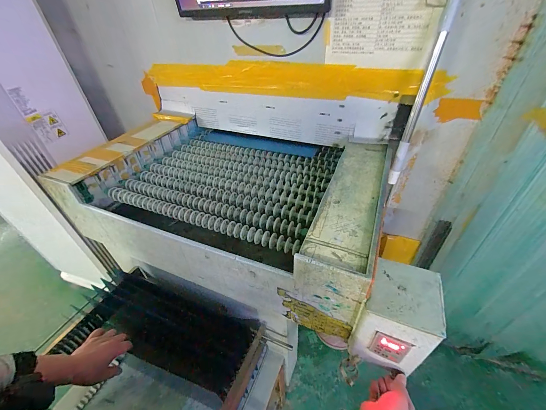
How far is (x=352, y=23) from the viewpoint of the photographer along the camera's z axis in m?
0.721

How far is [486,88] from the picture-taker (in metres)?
0.678

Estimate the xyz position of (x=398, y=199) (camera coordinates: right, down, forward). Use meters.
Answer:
(0.514, -0.022, 0.996)

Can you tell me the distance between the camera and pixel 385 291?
0.472 metres

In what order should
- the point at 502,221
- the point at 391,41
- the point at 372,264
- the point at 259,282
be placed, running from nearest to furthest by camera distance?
the point at 372,264 < the point at 259,282 < the point at 391,41 < the point at 502,221

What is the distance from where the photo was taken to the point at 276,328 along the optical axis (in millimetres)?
732

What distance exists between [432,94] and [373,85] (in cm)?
17.4

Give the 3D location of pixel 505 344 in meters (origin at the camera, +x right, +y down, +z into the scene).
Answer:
(1.203, 0.720, 1.257)

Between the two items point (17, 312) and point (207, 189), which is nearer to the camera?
point (207, 189)

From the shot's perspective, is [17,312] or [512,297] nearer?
[512,297]

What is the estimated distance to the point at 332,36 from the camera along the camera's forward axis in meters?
0.763

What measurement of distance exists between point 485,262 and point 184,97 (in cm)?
151.2

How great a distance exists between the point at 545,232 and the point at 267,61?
115.3cm

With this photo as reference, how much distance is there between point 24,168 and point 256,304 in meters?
1.081

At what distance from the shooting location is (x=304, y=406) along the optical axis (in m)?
1.221

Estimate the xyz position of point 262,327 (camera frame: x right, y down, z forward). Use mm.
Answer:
(-33, 372, 740)

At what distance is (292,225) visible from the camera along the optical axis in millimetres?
648

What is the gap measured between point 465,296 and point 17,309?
112.68 inches

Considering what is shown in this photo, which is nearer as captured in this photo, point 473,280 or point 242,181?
point 242,181

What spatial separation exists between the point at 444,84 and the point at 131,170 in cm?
108.2

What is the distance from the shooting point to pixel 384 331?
18.02 inches

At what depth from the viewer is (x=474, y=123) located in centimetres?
73.5

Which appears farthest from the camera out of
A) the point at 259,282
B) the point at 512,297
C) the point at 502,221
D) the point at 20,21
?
the point at 20,21
